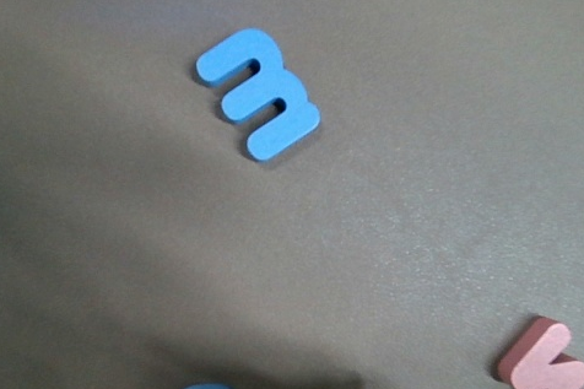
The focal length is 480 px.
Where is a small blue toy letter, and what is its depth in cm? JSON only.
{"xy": [250, 47], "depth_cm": 14.2}
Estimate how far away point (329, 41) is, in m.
0.149
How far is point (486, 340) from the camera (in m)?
0.154
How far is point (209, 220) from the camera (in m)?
0.150
